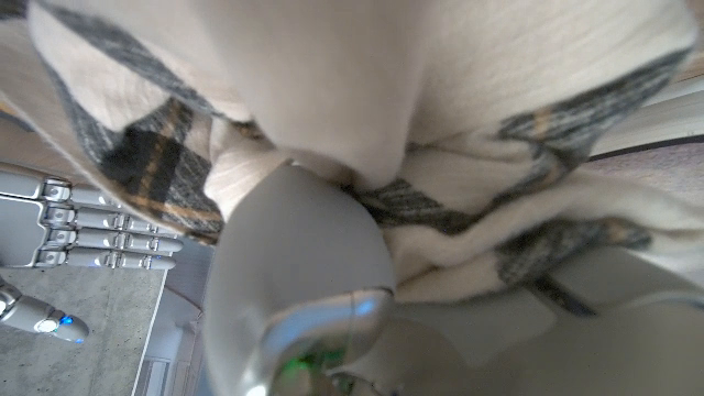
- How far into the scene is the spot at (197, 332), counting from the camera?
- About 69.9 centimeters.
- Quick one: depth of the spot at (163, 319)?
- About 63.0 centimeters.
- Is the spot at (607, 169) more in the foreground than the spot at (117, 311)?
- Yes.
